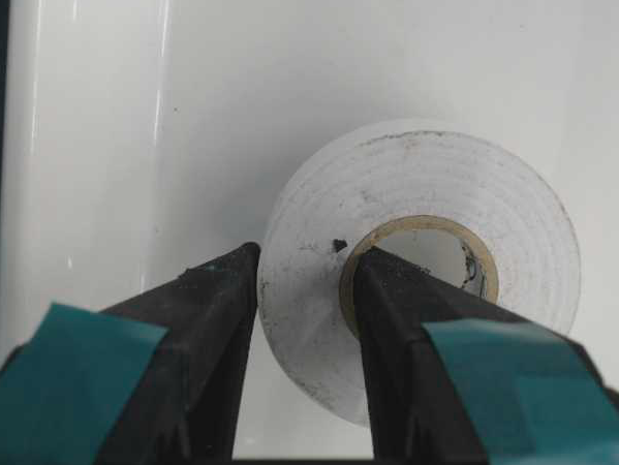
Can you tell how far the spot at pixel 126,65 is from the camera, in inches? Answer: ~7.2in
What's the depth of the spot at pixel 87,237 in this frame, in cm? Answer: ~18.0cm
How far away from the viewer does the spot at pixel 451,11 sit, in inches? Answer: ~7.2in
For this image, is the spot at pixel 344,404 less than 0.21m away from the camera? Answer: Yes
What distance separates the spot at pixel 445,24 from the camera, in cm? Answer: ~18.2cm
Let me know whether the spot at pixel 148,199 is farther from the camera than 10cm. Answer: Yes
